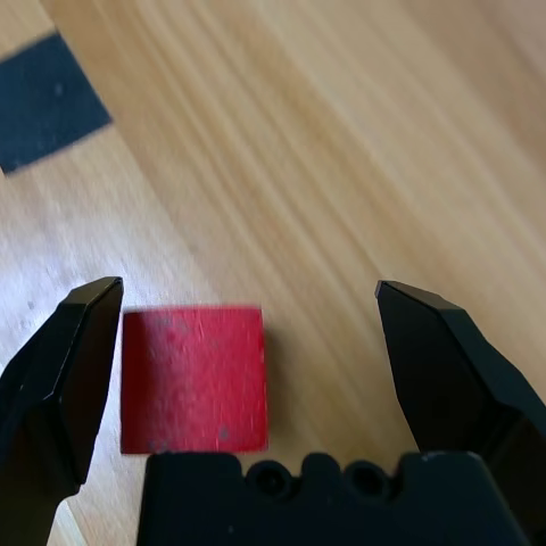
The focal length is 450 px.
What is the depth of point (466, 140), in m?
0.178
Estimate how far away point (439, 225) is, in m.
0.169
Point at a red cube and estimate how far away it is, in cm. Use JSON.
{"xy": [195, 380], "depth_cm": 11.9}
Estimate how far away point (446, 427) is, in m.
0.093
